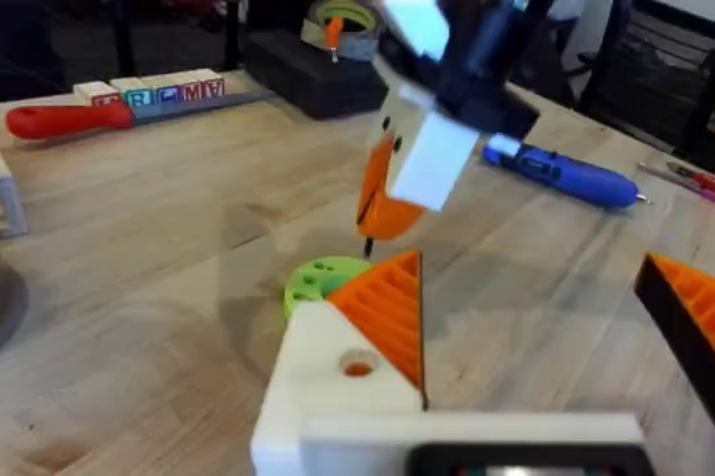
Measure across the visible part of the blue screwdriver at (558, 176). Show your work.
Real span ≈ 4.7 cm
Endpoints: (554, 190), (566, 155)
Span in the image = √((566 − 554)² + (190 − 155)²) = 37 px
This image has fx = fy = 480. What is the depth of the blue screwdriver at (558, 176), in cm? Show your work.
Depth = focal length × real span / span in the image = 480 × 4.7 / 37 = 61.0 cm
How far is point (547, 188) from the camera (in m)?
0.639
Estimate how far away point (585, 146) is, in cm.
80.5
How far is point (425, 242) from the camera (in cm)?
47.7
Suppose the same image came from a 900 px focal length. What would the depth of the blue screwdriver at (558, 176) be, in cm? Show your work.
Depth = focal length × real span / span in the image = 900 × 4.7 / 37 = 114.3 cm
